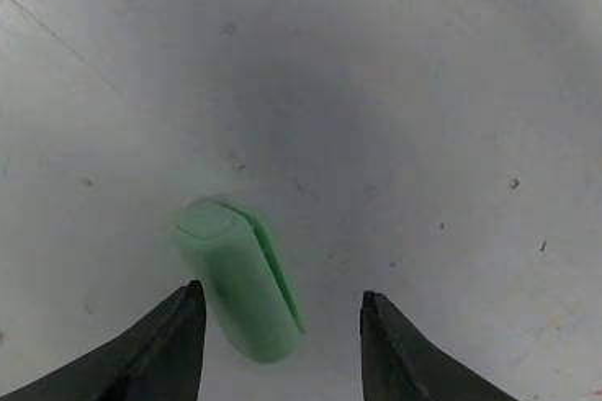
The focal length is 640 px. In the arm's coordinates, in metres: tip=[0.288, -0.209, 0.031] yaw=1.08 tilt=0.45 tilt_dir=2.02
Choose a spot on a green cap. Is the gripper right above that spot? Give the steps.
Green cap: pixel (238, 275)
Spot straight below the gripper: (265, 257)
Gap right in the picture ≈ -0.008 m
Gap up in the picture ≈ -0.003 m
Picture right, in the arm's axes = (cos(yaw), sin(yaw)) = (cos(1.08), sin(1.08)) = (0.471, 0.882)
Picture up, in the arm's axes = (-sin(yaw), cos(yaw)) = (-0.882, 0.471)
Move = gap right * picture right + gap up * picture up = -0.008 * (0.471, 0.882) + (-0.003) * (-0.882, 0.471) = (-0.001, -0.008) m
Goal = tip + move = (0.288, -0.209) + (-0.001, -0.008) = (0.287, -0.217) m
Distance to move = sqrt((-0.001)^2 + (-0.008)^2) = 0.008 m
Lined up (within 0.02 m)? 0.008 < 0.02, so yes
